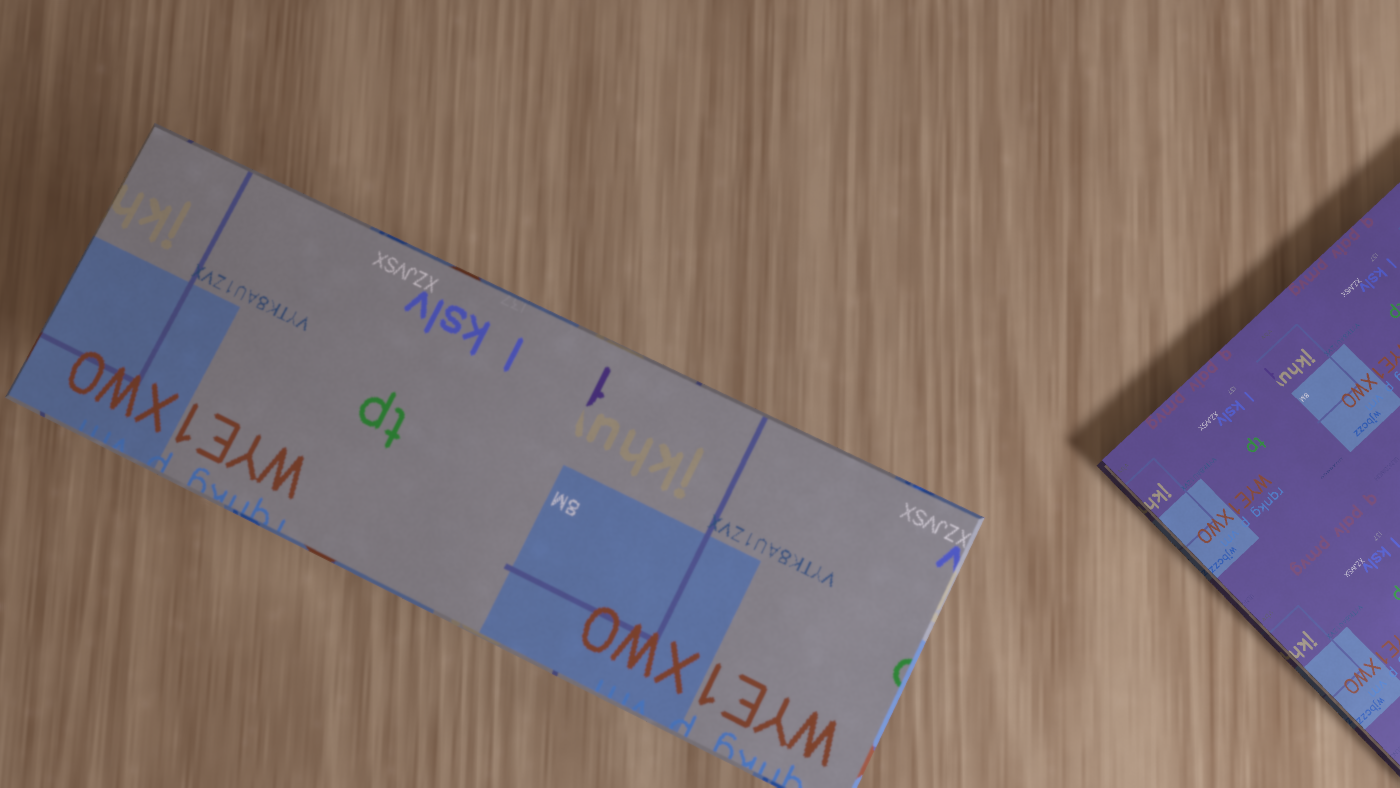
1. Which is closer to the camera if you compare pixel (1168, 530) and the box at (499, 465)? Answer in a sentence.
Pretty sure it's the box at (499, 465).
2. What's the distance from my viewpoint to pixel (166, 189)? Give it in cm. Answer in a sentence.
That's 38.0 centimetres.
3. Is pixel (490, 273) nearer to the point the photo was taken from than pixel (447, 397)? True or false?
False
4. I need the actual distance from pixel (1168, 530) to the box at (499, 465), not the on-screen one. Give it in cm. Answer in a sentence.
That's roughly 34.6 centimetres.
5. Identify the one closer to the camera: pixel (949, 313) or pixel (152, 295). Answer in a sentence.
That's pixel (152, 295).
6. distance camera pixel (209, 227)
Give it in cm. Tell me briefly.
Estimated at 37.8 centimetres.
